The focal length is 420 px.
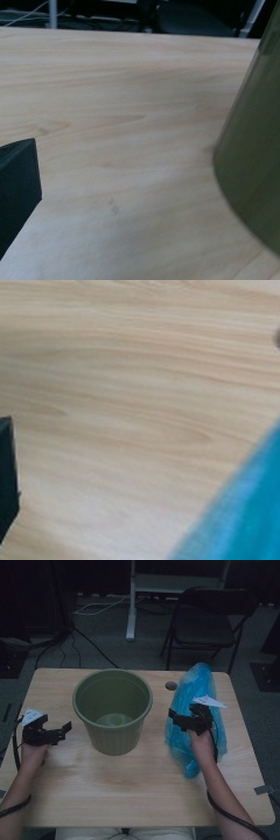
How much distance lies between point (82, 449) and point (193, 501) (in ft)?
0.254

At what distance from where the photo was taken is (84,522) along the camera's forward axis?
216 mm

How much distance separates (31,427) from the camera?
0.274 metres

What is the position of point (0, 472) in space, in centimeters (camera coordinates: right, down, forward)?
(-2.9, 1.1, 8.8)

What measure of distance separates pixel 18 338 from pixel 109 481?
0.599 ft

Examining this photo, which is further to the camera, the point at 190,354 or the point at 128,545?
the point at 190,354

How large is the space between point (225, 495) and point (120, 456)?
6.4cm

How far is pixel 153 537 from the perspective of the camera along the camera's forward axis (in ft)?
0.661

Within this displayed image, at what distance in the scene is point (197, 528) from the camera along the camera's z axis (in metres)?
0.200

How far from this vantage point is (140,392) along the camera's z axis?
277 mm

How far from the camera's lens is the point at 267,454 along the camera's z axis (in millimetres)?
221

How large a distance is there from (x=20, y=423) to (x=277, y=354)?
17.6cm

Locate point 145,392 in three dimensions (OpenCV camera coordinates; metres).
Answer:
(0.004, -0.018, 0.276)

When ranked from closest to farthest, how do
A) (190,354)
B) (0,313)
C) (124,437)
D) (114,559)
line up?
(114,559) → (124,437) → (190,354) → (0,313)

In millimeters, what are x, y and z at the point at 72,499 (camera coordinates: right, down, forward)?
(-37, 43, 227)

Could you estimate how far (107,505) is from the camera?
22.0cm

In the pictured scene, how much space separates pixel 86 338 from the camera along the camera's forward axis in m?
0.334

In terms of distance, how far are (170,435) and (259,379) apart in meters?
0.069

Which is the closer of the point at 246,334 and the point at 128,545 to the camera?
the point at 128,545

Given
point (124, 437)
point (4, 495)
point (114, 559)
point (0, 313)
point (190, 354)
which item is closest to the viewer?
point (4, 495)

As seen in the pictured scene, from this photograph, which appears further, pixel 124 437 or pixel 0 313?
pixel 0 313

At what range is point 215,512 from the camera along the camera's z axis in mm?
204

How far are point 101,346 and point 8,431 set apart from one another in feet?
0.782
